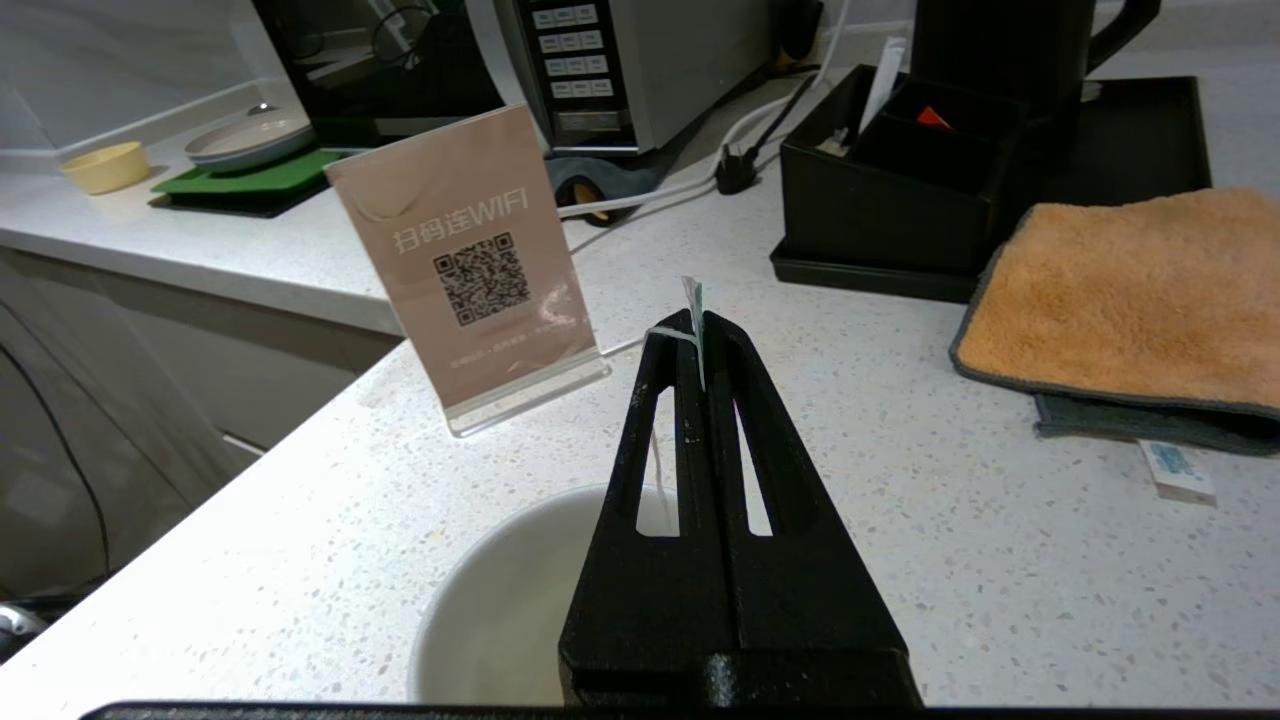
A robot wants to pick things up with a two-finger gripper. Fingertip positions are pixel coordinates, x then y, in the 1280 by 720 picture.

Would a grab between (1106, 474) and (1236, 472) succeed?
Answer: Yes

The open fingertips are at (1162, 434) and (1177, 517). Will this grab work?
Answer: No

